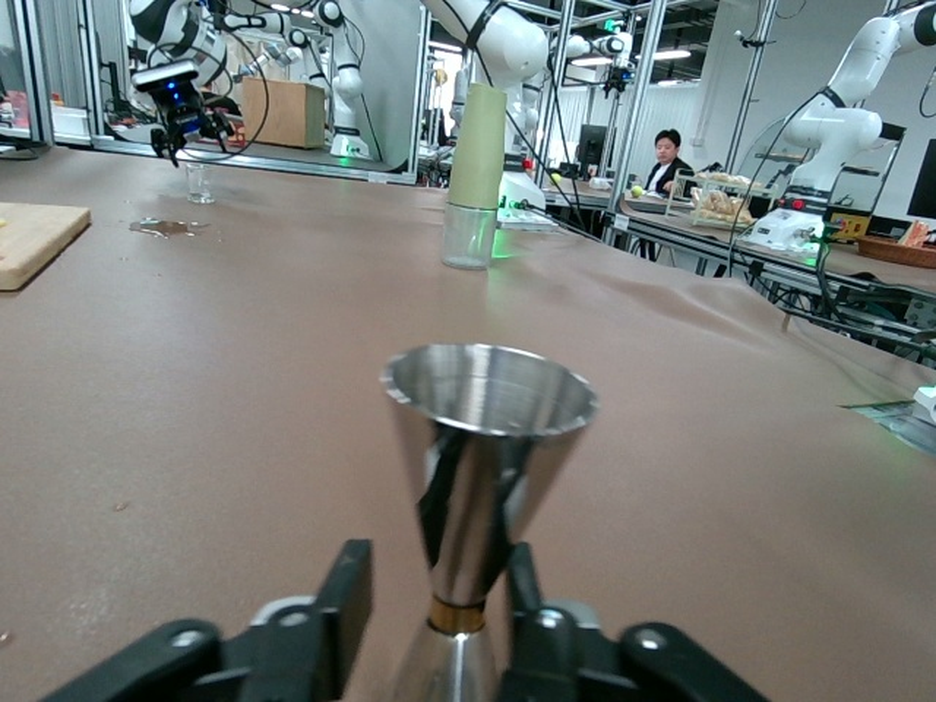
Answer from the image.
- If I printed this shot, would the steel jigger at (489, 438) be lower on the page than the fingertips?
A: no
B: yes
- A: no
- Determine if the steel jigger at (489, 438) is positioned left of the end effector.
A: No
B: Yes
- A: No
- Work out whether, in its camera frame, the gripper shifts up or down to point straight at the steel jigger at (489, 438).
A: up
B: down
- A: up
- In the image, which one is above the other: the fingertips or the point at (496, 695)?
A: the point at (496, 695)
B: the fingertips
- B: the fingertips
